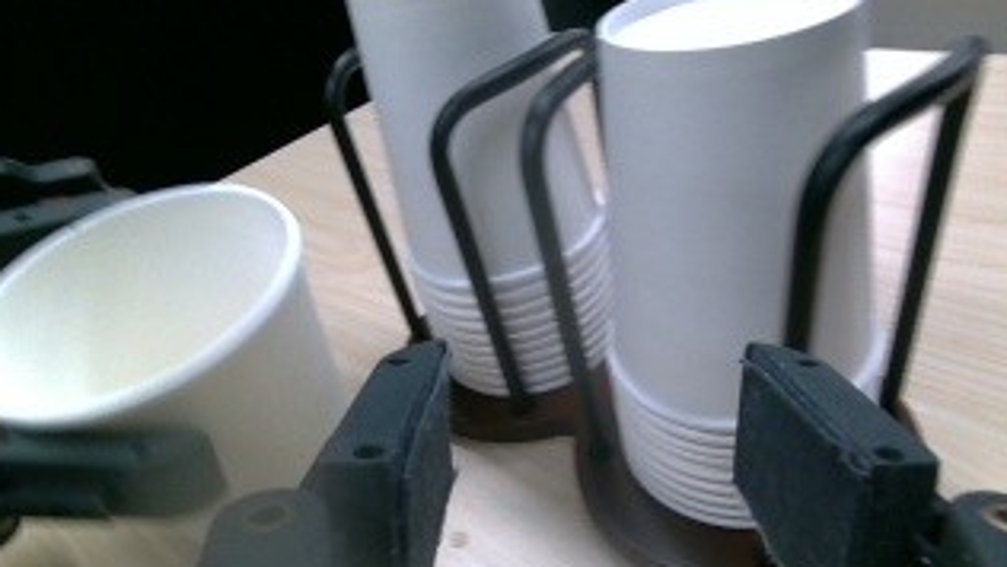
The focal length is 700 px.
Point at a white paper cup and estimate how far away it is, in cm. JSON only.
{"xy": [144, 329], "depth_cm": 19.1}
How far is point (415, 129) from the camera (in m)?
0.20
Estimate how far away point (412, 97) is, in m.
0.20
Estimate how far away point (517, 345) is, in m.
0.24
